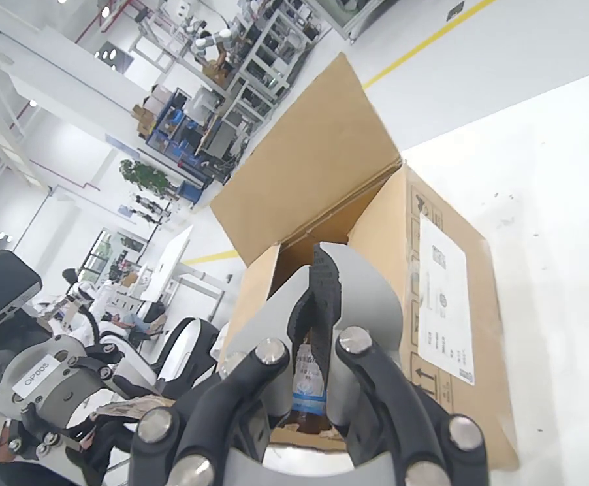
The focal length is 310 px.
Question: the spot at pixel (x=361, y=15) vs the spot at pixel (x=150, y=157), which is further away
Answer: The spot at pixel (x=150, y=157).

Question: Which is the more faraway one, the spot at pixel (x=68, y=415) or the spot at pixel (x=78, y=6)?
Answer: The spot at pixel (x=78, y=6).

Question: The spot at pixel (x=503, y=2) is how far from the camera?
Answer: About 1.58 metres.

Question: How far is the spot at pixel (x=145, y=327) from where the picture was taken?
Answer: About 4.13 metres.

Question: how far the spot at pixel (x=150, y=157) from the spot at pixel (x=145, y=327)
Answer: About 3.27 metres.

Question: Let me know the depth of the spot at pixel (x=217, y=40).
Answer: About 4.72 metres.

